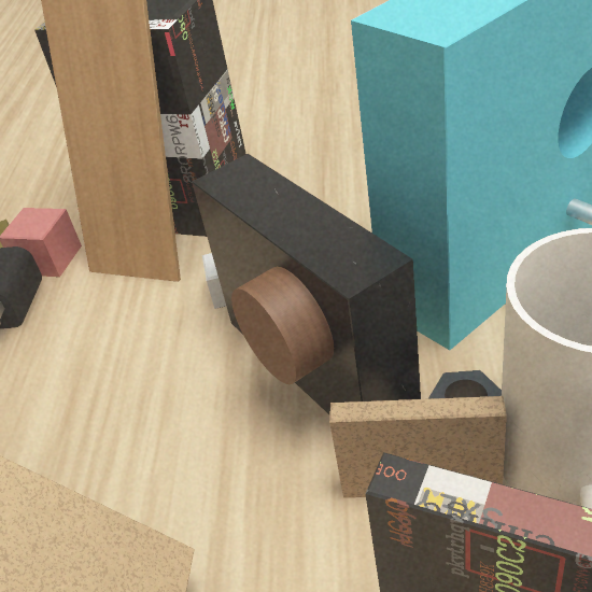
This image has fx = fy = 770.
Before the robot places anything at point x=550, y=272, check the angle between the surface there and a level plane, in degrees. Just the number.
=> 90
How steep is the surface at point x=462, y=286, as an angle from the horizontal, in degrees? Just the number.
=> 90
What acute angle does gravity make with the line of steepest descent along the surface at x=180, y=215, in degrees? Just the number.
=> 0
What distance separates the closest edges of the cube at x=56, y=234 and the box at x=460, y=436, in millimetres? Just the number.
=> 263
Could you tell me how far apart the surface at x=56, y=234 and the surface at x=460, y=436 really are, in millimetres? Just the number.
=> 320
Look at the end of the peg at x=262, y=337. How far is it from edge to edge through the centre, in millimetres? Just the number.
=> 52
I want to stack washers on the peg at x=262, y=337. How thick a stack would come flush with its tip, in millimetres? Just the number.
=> 22
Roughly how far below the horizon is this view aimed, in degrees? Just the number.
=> 41
